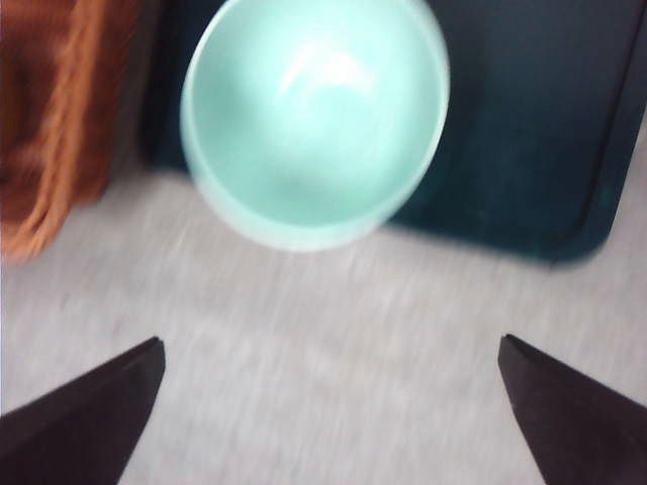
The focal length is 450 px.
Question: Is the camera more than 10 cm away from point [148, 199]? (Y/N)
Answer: Y.

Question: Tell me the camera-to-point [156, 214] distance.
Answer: 28.8 cm.

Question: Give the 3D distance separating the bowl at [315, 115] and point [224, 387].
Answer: 17.1 cm.

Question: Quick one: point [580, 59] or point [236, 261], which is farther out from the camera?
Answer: Point [236, 261].

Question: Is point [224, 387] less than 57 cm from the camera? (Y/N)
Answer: Y.

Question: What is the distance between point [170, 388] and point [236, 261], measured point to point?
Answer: 9.2 cm.

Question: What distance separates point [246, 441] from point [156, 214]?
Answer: 15.0 cm.

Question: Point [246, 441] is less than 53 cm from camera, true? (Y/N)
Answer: Y.

